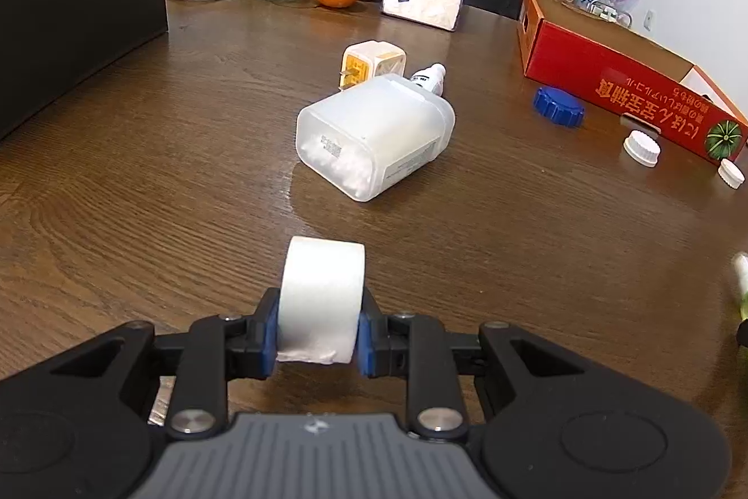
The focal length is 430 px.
From the image, the width of the white tape roll is estimated at 2.4 cm.
The depth of the orange-rimmed cardboard box is 38.0 cm.
A ruler laid along the white tape roll would read about 4.0 cm.
Measured from the camera, the white tape roll is 12.8 cm away.
